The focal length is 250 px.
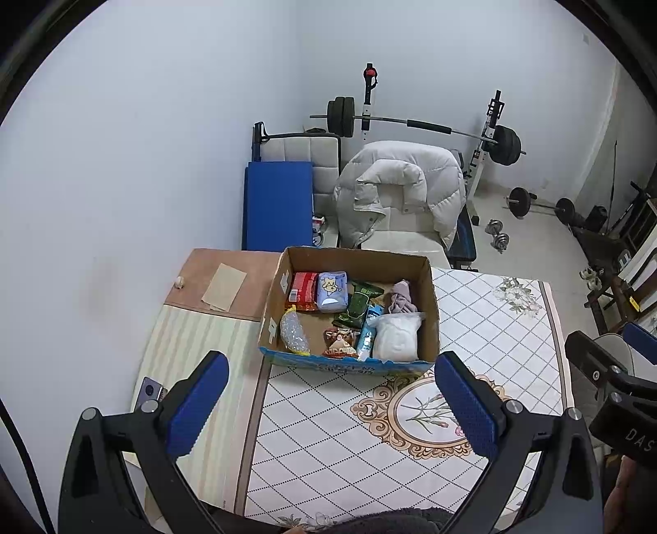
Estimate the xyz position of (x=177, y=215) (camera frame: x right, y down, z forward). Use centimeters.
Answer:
(-45.5, -18.9, 63.8)

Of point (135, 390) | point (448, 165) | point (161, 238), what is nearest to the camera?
point (135, 390)

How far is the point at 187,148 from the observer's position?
605mm

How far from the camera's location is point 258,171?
101.1cm

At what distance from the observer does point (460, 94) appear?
144.5 cm

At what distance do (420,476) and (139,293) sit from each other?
78.8cm

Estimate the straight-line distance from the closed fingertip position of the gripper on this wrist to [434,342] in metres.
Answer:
0.39

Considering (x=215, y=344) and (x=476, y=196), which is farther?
(x=476, y=196)

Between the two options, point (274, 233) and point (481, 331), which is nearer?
point (481, 331)

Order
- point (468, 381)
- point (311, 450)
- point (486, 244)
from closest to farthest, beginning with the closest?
point (468, 381) < point (311, 450) < point (486, 244)

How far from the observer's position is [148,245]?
538 millimetres

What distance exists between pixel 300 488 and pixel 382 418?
0.23m

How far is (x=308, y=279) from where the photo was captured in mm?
612

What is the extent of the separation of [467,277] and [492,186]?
2135 mm

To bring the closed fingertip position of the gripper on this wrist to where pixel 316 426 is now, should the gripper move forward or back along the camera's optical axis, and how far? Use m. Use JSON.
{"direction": "forward", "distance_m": 0.320}

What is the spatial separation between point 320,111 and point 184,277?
1826 mm

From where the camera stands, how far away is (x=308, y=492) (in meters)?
0.36

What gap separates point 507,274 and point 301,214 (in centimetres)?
152.2

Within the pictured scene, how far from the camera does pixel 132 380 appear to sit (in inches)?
18.79

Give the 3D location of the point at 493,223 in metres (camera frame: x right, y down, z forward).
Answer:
(1.330, -0.446, 1.699)

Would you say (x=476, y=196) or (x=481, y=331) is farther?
(x=476, y=196)

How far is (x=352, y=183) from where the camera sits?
987 mm

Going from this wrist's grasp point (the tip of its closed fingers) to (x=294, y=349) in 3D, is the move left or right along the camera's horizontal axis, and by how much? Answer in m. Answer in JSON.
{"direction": "left", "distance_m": 0.074}

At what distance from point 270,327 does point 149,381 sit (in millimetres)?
381

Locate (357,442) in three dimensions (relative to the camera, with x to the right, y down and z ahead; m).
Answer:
(0.055, 0.331, 0.430)

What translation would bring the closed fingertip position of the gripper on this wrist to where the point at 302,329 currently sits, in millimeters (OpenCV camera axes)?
(-62, 82, 434)

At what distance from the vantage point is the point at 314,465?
40.2cm
